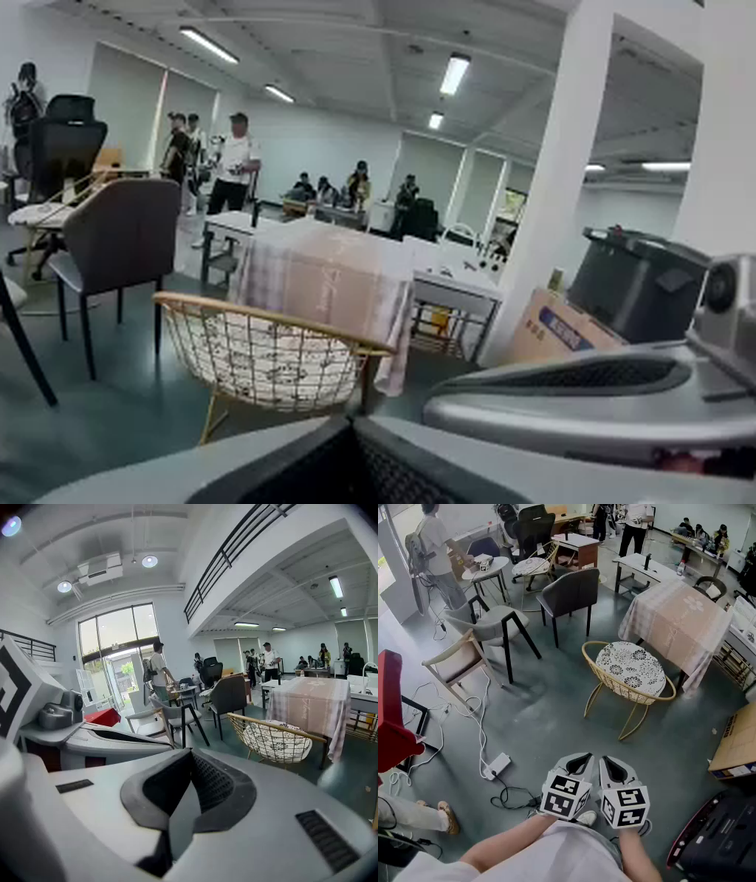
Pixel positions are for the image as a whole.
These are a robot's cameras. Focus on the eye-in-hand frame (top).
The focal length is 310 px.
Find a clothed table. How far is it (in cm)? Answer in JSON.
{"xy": [335, 275], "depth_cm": 109.3}
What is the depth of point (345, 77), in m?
4.550
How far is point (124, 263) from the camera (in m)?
0.967
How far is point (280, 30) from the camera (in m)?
3.306
